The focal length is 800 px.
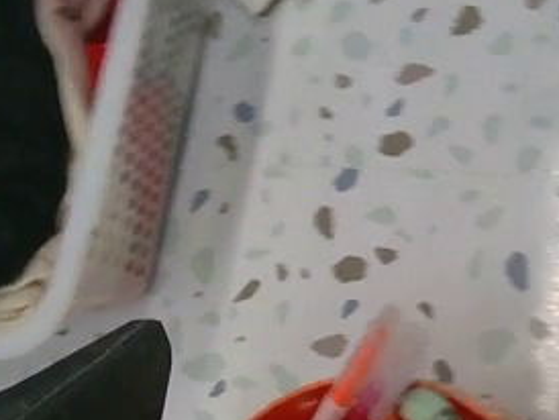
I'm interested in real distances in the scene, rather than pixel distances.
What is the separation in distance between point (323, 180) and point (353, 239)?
39 millimetres

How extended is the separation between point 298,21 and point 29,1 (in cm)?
15.4

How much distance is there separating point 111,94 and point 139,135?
5.0cm

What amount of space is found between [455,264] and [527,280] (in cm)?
3.7

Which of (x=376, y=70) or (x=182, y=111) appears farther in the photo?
(x=182, y=111)

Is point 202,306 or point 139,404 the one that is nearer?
point 139,404

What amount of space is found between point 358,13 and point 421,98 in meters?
0.070

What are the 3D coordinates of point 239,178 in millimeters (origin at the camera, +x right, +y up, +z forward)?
(-21, 18, 464)

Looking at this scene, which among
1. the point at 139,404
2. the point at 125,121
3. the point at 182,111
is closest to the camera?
the point at 139,404

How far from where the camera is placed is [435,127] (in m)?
0.414

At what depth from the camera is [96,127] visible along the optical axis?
37.9cm

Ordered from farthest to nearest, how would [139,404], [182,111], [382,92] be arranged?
1. [182,111]
2. [382,92]
3. [139,404]

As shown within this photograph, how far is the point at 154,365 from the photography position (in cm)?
14.6

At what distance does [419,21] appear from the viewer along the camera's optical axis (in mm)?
435

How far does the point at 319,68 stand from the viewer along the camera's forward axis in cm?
45.8

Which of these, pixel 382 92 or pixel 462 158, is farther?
pixel 382 92

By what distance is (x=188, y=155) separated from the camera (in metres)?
0.485

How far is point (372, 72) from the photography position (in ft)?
1.446

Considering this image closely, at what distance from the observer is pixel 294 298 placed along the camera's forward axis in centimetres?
42.8

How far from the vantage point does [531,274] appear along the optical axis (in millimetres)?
370

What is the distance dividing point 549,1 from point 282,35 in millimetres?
158

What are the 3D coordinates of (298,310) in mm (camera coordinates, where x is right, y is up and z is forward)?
(11, -53, 425)

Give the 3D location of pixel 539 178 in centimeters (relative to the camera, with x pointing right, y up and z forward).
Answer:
(12.8, 1.6, 38.0)
